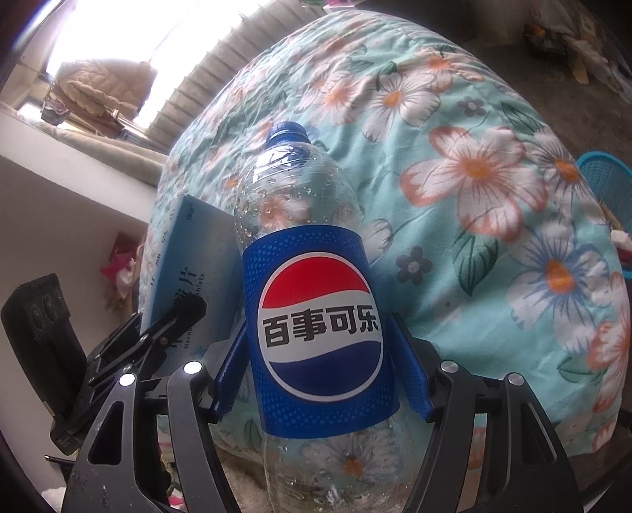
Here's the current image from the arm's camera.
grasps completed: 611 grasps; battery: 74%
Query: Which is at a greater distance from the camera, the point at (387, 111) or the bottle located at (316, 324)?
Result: As for the point at (387, 111) and the bottle located at (316, 324), the farther away is the point at (387, 111).
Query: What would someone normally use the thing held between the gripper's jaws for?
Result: It is normally used for holding and pouring a drink.
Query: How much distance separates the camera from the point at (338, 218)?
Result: The distance between the lens and the point at (338, 218) is 11.6 cm.
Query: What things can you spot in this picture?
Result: Bottle, floral fabric, light blue box, black gripper, blue basket
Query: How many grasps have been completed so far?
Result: So far, 611 grasps have been completed.
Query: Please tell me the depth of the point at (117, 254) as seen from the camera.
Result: Looking through the camera, the point at (117, 254) is about 105.5 cm away.
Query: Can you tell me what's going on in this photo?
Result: A black gripper with blue pads is holding a clear plastic bottle with a Pepsi label in front of turquoise floral fabric in a room.
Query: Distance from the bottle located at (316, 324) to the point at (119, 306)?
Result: The distance separating the point at (119, 306) and the bottle located at (316, 324) is roughly 167.0 cm.
